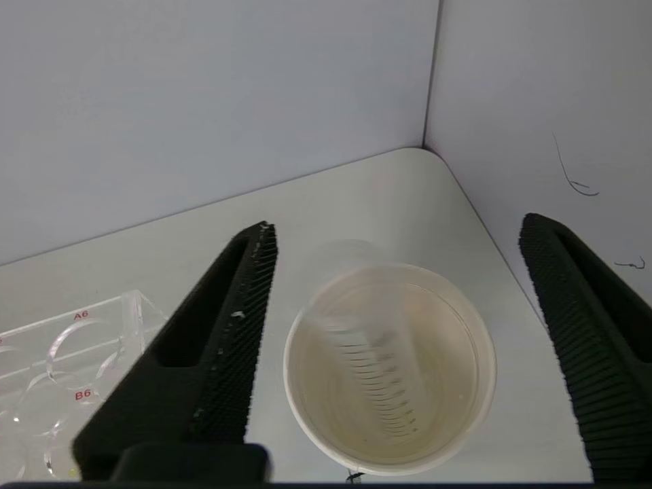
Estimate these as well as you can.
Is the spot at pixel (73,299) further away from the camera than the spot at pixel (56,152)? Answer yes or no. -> Yes.
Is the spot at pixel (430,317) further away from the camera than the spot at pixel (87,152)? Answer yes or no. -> No.
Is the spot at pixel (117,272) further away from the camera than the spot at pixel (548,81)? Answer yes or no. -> Yes.
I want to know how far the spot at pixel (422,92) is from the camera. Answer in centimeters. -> About 29.9 cm.
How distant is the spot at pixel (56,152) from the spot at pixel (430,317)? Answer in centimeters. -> About 22.1 cm.
